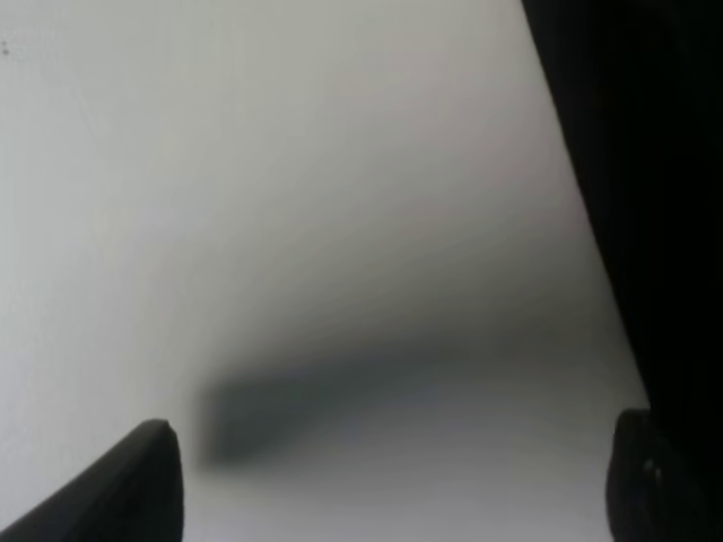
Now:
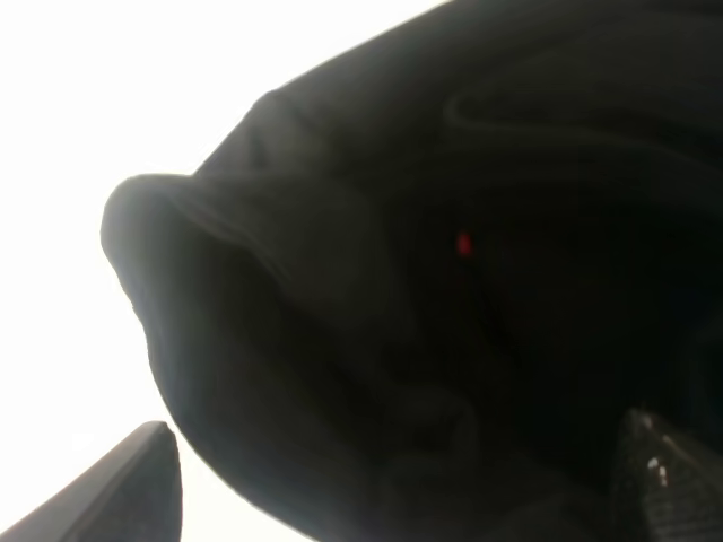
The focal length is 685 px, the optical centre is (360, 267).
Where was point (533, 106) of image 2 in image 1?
out of view
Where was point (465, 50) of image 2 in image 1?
out of view
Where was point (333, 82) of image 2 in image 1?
out of view
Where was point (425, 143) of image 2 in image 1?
out of view
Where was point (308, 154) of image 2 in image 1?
out of view
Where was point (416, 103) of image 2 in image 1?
out of view
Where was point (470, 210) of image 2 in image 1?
out of view
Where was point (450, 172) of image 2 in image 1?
out of view
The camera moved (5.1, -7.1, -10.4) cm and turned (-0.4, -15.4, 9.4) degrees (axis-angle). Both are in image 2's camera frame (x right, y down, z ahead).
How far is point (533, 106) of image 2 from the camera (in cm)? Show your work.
In image 1: out of view, so can't triangulate
Depth by eye ≈ 18.8 cm
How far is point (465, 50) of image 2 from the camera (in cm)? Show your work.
In image 1: out of view, so can't triangulate
Depth by eye ≈ 19.1 cm
